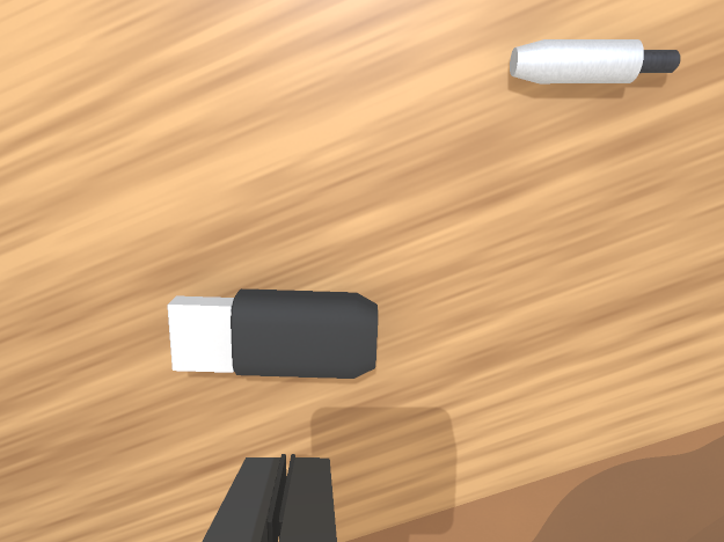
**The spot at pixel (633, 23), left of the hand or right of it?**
right

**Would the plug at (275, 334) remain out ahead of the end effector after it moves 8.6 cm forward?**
No.

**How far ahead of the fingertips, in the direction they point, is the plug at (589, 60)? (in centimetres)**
5.1

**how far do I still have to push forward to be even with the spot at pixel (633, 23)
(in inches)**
2.4

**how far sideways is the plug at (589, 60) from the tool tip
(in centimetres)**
right by 6.9

